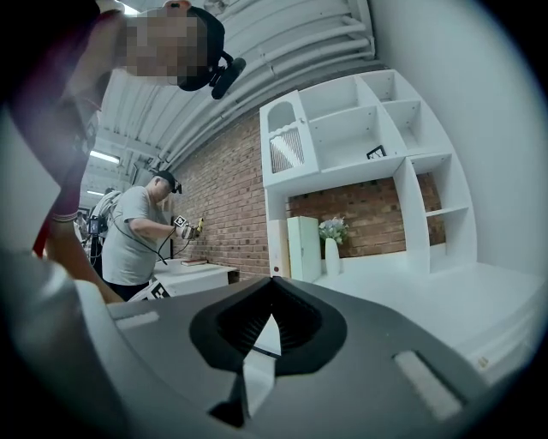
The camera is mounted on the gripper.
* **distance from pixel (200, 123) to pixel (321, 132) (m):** 1.6
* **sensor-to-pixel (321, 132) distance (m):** 0.7
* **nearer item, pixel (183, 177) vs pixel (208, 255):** pixel (208, 255)
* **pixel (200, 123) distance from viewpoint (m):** 1.4
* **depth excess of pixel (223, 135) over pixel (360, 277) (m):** 1.0
